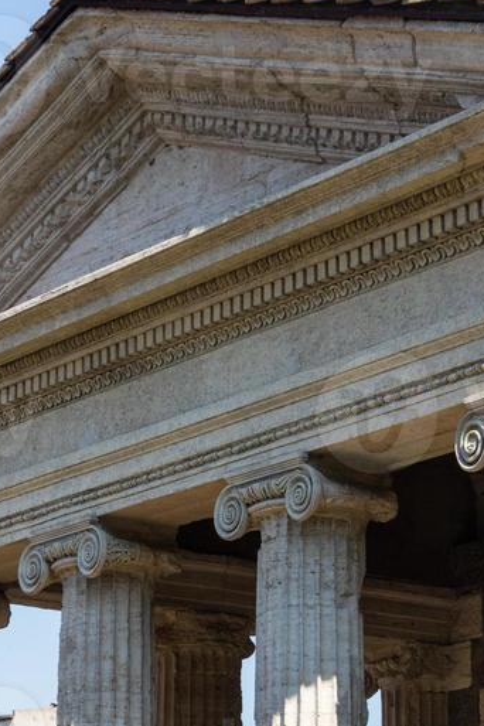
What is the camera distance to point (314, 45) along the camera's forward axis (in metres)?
15.5

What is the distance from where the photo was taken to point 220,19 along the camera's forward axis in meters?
16.3

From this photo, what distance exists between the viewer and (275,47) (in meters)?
15.9

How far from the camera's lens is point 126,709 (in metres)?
17.6

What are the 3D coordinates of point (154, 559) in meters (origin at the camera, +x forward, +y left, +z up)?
(17.76, 0.65, -1.47)

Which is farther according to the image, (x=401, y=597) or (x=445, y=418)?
(x=401, y=597)

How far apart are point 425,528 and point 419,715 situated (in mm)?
1644

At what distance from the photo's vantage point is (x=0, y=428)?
748 inches

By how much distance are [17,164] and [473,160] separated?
5.36 metres

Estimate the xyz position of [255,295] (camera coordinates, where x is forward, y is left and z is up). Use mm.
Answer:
(16333, -92, 464)

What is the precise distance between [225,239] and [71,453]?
257 centimetres

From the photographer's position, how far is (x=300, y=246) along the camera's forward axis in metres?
15.9

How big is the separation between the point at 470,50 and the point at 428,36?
435 mm

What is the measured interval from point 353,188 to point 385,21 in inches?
42.9

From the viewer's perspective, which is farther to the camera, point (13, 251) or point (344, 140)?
point (13, 251)

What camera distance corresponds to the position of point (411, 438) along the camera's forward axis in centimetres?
1529

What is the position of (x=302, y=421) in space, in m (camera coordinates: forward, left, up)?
(15.79, -0.40, -0.38)

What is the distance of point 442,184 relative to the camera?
14.7 meters

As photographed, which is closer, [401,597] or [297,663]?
[297,663]

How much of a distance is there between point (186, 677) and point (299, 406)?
16.1 ft

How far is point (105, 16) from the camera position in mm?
17508
